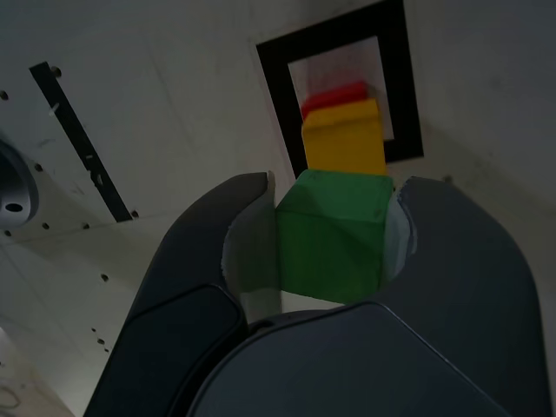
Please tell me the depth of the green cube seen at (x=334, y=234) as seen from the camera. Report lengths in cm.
10.3
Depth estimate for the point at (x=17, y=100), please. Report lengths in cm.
29.5
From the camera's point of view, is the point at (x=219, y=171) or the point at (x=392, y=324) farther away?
point at (x=219, y=171)
